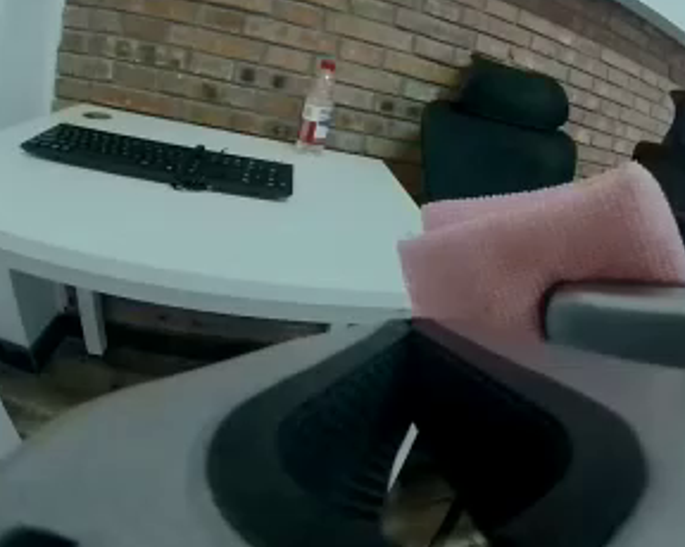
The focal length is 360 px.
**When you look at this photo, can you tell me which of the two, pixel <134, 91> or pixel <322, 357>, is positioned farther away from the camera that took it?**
pixel <134, 91>

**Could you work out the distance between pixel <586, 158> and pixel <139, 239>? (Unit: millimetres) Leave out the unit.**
1274

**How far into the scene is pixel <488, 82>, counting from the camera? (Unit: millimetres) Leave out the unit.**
732

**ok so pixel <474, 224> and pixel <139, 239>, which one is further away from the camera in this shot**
pixel <139, 239>

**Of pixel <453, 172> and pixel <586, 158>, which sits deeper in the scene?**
pixel <586, 158>

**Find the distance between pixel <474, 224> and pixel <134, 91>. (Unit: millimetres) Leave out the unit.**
956

